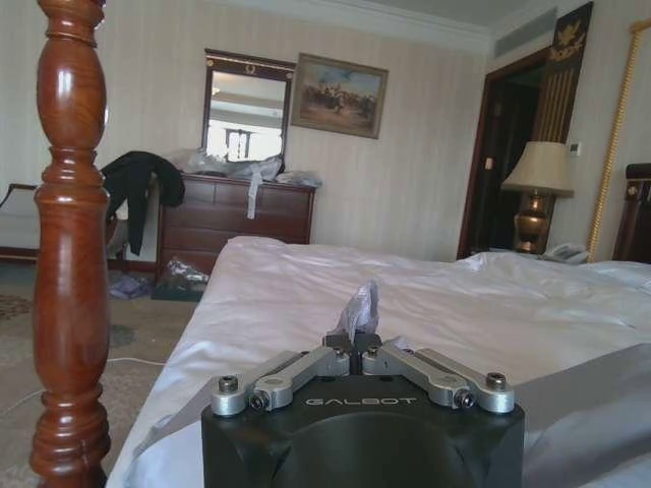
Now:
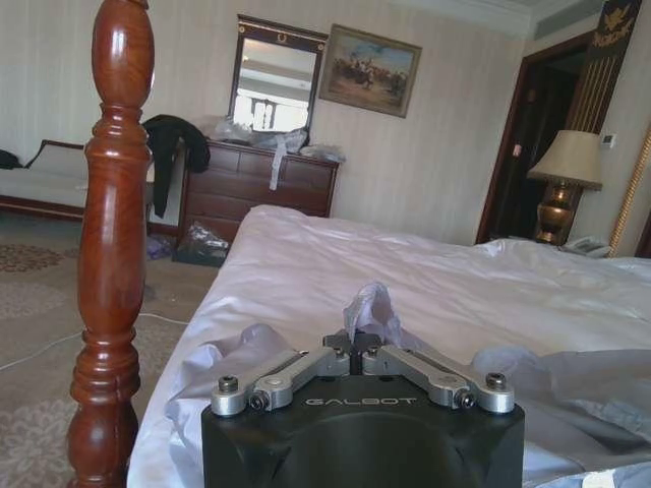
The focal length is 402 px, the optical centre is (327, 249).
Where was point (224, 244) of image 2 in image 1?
[204, 277]
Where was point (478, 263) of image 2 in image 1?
[462, 280]
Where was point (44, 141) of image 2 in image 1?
[11, 185]
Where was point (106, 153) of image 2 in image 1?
[58, 199]
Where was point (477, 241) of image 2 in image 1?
[459, 256]
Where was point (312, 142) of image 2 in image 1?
[288, 169]
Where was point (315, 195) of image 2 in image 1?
[294, 221]
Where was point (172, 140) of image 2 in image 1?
[144, 176]
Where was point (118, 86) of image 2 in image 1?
[67, 129]
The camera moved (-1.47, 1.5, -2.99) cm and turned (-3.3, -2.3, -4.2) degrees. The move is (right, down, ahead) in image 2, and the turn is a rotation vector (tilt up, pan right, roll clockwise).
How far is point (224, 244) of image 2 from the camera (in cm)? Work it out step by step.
Match in image 1: (204, 277)
Lens distortion: small
With the camera's turn undone = (204, 277) rotated by (3.3, 2.3, 4.2) degrees = (221, 245)
Parallax in x = 221 - 224 = -3 px, too small to triangulate
Estimated depth ≈ 315.1 cm
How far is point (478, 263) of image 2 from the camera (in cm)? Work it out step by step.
Match in image 1: (462, 280)
Lens distortion: small
With the camera's turn undone = (462, 280) rotated by (3.3, 2.3, 4.2) degrees = (478, 268)
Parallax in y = 268 - 263 = 5 px, too small to triangulate
Estimated depth ≈ 140.7 cm
